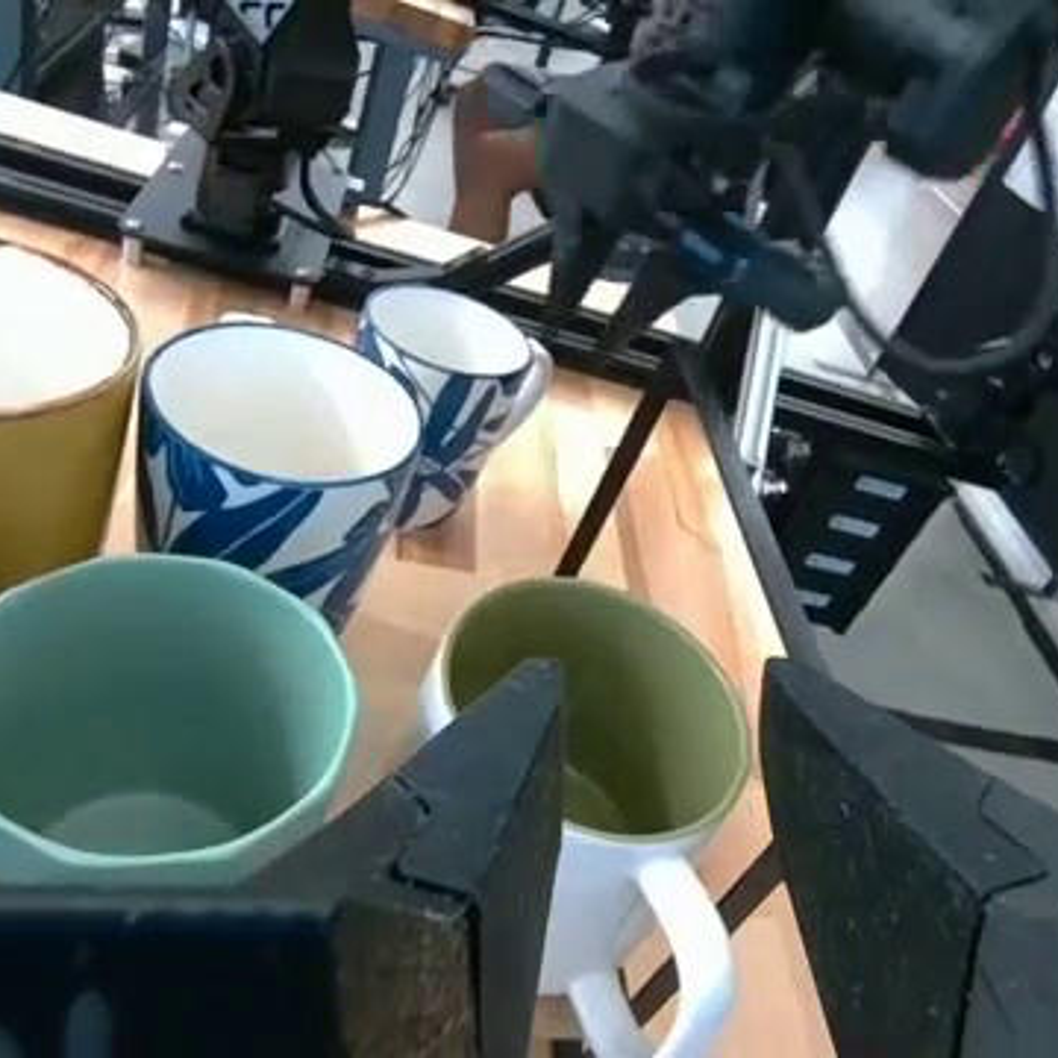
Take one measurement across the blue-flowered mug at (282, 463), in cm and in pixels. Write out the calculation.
Actual size ≈ 7.7 cm
Edges: (140, 403), (394, 511)
Size in pixels = √((394 − 140)² + (511 − 403)²) = 276 px
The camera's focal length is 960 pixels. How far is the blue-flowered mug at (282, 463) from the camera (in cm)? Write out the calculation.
Distance from the camera = focal length × actual size / size in pixels = 960 × 7.7 / 276 = 26.8 cm
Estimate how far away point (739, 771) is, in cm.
26.7
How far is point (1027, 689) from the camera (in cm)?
229.5
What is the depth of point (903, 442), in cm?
78.7
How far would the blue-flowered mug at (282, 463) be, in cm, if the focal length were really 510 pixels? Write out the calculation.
Distance from the camera = focal length × actual size / size in pixels = 510 × 7.7 / 276 = 14.2 cm
